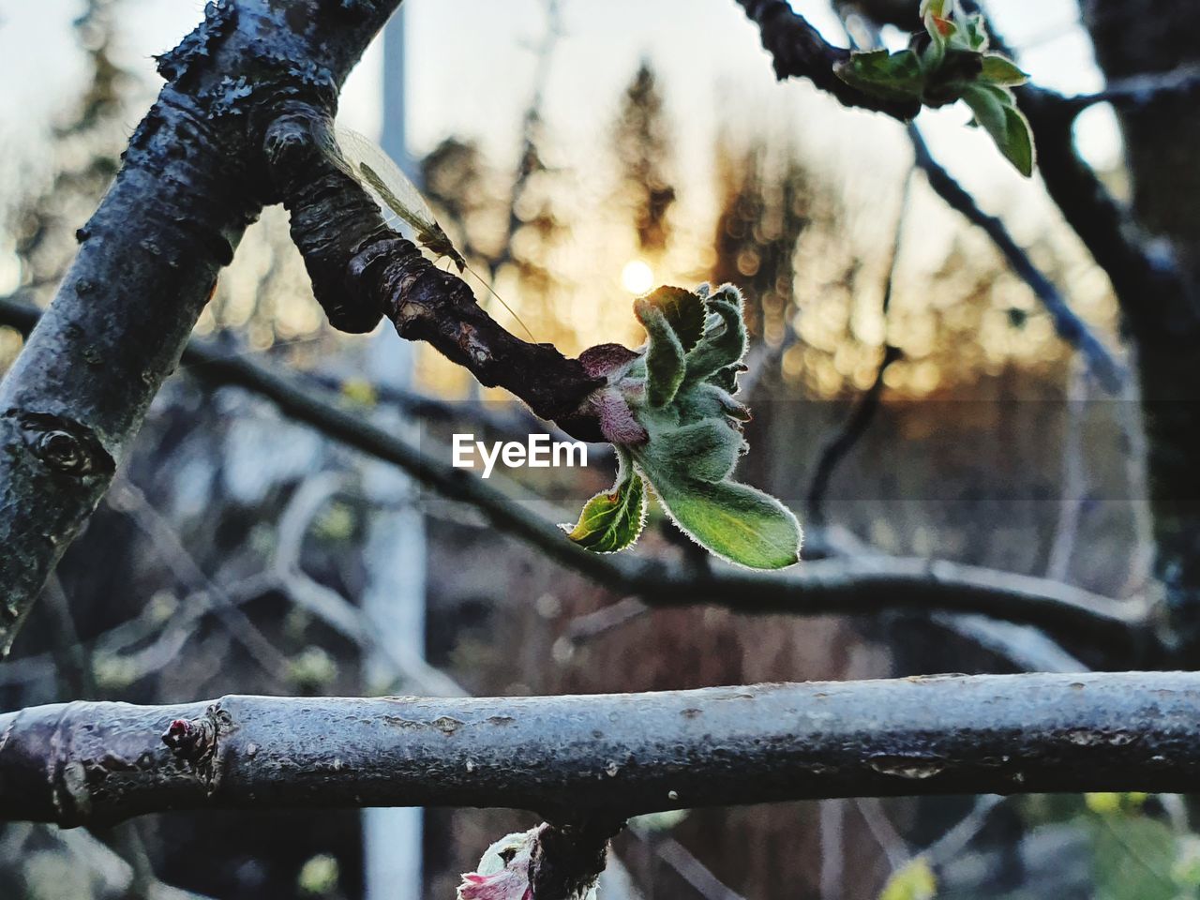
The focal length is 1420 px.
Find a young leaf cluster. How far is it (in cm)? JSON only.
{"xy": [682, 433], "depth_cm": 11.2}
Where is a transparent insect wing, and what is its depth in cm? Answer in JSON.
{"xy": [394, 191], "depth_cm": 12.4}
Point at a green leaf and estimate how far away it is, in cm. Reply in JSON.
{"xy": [727, 517], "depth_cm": 11.4}
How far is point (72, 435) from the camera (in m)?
0.123
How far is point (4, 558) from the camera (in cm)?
12.0
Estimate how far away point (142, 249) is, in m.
0.125
